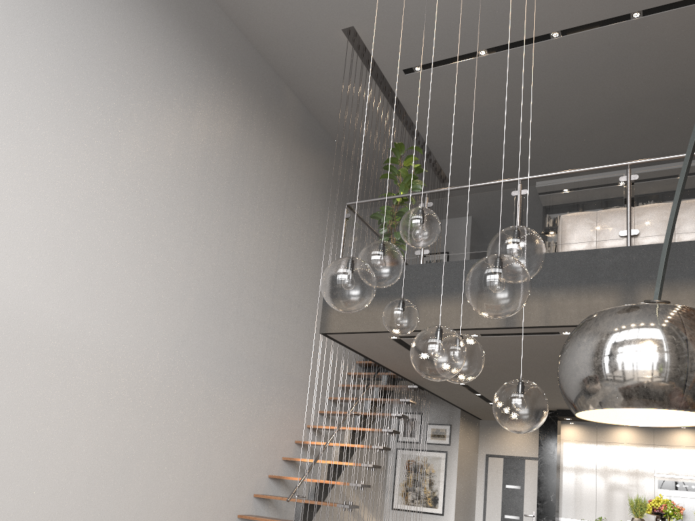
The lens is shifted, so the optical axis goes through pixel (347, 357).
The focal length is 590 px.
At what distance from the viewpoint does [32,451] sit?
13.8ft

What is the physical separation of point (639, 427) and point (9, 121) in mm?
8169

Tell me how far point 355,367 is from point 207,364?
329 centimetres

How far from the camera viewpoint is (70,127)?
14.8ft

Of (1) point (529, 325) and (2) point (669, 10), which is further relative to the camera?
(2) point (669, 10)

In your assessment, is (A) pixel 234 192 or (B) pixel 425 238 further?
(A) pixel 234 192

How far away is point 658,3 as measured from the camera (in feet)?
18.1

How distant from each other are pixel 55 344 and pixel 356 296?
296 centimetres

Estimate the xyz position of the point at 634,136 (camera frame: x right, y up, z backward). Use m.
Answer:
(3.63, 2.79, -7.53)

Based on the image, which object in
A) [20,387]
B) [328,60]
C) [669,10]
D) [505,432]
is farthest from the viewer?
[505,432]

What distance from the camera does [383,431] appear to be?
698cm

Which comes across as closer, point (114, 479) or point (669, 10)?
point (114, 479)

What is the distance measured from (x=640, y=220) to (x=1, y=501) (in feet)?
16.4

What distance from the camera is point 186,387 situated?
562cm

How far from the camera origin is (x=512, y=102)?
7.11 m

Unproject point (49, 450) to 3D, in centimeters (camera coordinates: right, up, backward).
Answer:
(-217, -68, -434)

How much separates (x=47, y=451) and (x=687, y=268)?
4774 millimetres

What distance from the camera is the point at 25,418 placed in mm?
4173

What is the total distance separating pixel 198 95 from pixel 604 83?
4.43 metres

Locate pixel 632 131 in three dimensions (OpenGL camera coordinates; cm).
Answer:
(357, 282, -744)

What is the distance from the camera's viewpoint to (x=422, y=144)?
814cm

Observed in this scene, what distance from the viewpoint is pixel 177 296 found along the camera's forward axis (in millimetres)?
5517

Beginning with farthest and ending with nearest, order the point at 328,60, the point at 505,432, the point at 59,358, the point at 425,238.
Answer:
1. the point at 505,432
2. the point at 328,60
3. the point at 59,358
4. the point at 425,238
